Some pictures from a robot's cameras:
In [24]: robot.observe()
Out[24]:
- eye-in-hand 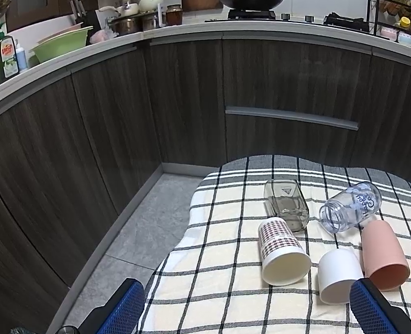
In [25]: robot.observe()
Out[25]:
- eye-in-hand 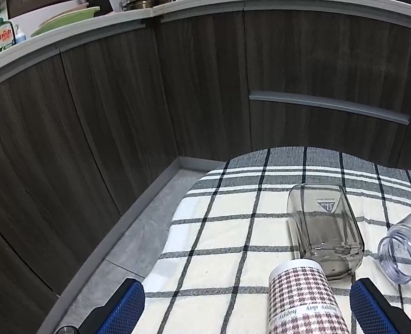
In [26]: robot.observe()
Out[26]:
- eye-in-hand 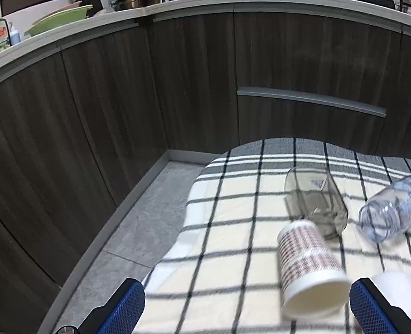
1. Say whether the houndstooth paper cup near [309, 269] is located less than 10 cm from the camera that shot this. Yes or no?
No
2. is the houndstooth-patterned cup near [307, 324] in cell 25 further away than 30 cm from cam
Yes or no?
No
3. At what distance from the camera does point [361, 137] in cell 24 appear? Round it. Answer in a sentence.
The depth of point [361, 137] in cell 24 is 95 cm.
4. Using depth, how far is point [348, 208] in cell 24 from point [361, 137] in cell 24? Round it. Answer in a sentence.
As the crow flies, point [348, 208] in cell 24 to point [361, 137] in cell 24 is 75 cm.
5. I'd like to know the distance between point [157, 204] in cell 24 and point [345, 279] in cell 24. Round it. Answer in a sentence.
The 3D distance between point [157, 204] in cell 24 and point [345, 279] in cell 24 comes to 113 cm.
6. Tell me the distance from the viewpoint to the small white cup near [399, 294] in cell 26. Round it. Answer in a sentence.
The distance from the camera to the small white cup near [399, 294] in cell 26 comes out to 15 cm.
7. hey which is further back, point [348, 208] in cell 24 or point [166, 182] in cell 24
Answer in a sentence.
From the camera's viewpoint, the farther of point [348, 208] in cell 24 and point [166, 182] in cell 24 is point [166, 182] in cell 24.
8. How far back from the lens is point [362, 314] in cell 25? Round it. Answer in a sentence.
The distance from the camera to point [362, 314] in cell 25 is 8 cm.
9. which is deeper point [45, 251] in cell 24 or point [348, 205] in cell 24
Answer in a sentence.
Between point [45, 251] in cell 24 and point [348, 205] in cell 24, the more distant from the lens is point [45, 251] in cell 24.
